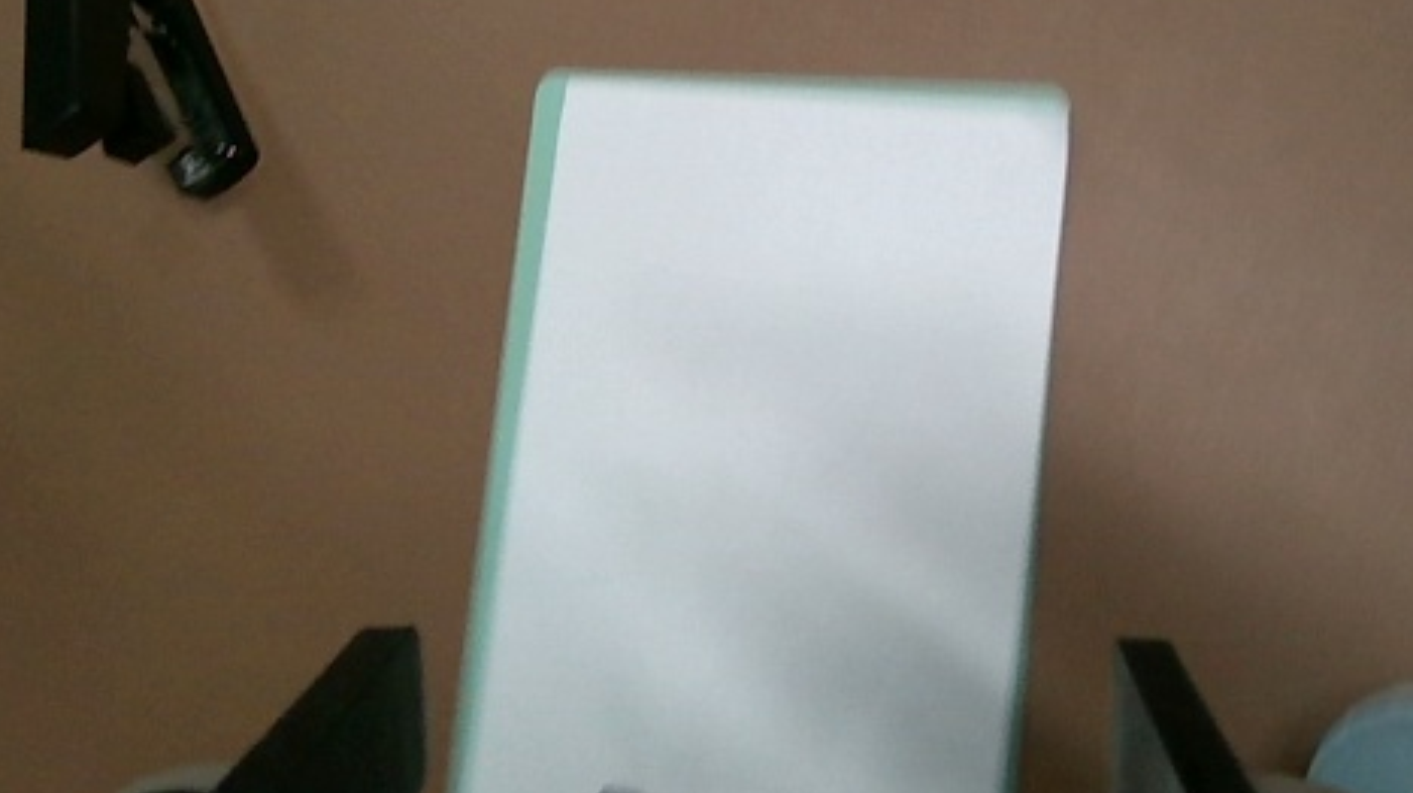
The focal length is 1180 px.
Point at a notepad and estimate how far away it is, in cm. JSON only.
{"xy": [748, 609], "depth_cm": 44.6}
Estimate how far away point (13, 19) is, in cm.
57.3
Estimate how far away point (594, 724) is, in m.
0.455
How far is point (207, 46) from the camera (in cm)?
53.8
